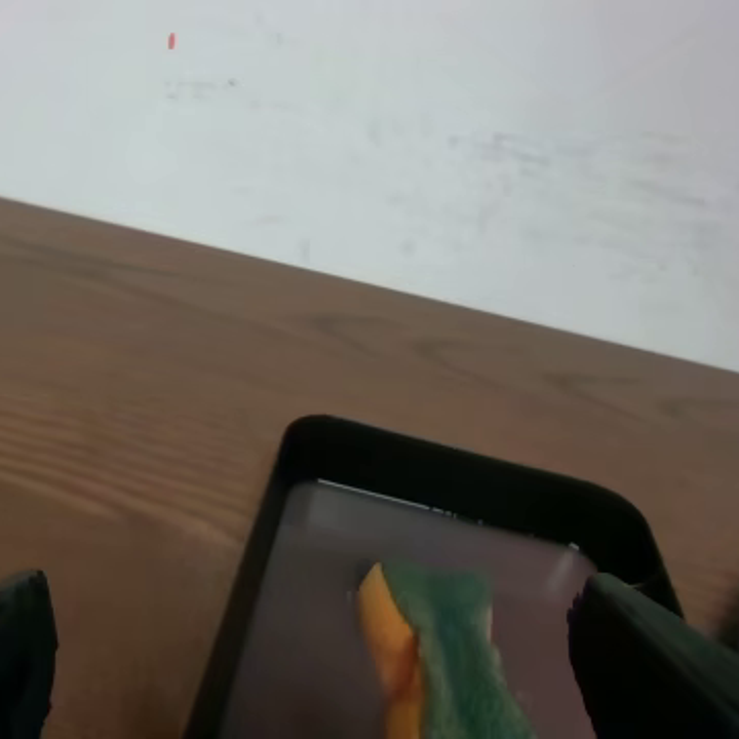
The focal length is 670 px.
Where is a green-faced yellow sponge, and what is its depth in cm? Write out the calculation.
Position in the image: (425, 608)
Edges: (375, 668), (492, 642)
Size in the image = sqrt((492 - 375)**2 + (668 - 642)**2) = 120 px
Real size ~ 4.8 cm
Depth = focal length * real size / size in the image = 670 * 4.8 / 120 = 26.8 cm
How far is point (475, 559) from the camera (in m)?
0.339
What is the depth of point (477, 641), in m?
0.260
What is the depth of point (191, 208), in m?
0.599
